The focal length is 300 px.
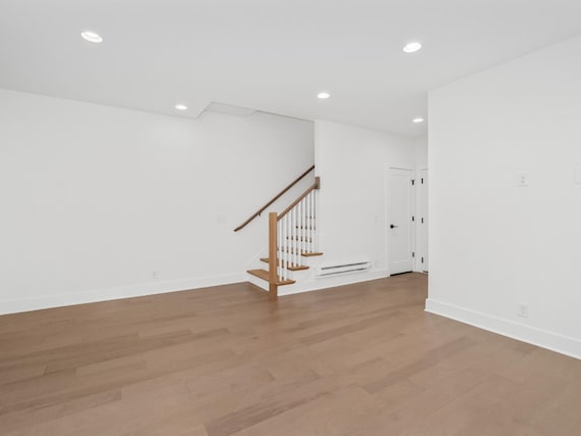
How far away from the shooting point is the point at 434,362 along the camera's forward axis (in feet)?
8.12

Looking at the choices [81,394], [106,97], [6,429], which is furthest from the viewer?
[106,97]

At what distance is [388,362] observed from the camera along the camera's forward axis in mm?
2481

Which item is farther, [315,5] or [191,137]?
[191,137]

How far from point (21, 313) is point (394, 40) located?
5201mm

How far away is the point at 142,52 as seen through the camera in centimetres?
282

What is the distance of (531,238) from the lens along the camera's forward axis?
9.35 feet

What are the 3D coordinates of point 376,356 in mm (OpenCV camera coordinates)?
(747, 1210, 2583)

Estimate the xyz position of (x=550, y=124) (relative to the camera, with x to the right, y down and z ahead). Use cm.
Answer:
(240, -87, 272)

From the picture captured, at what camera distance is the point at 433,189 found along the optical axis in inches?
146

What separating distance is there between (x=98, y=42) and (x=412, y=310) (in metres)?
4.38

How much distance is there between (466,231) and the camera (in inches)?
133

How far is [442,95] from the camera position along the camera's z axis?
11.7ft

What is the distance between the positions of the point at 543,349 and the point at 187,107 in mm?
5041

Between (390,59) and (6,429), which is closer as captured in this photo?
(6,429)

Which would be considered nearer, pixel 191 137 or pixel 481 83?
pixel 481 83

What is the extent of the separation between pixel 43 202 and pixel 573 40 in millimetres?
6040

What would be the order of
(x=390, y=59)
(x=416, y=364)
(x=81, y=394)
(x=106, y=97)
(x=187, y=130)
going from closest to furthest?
(x=81, y=394) → (x=416, y=364) → (x=390, y=59) → (x=106, y=97) → (x=187, y=130)

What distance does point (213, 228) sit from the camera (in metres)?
5.12

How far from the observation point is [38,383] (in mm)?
2235

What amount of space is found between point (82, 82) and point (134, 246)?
2.27m

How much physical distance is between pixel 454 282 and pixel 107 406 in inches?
138

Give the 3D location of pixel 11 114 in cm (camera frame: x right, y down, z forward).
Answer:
(-349, -129, 376)
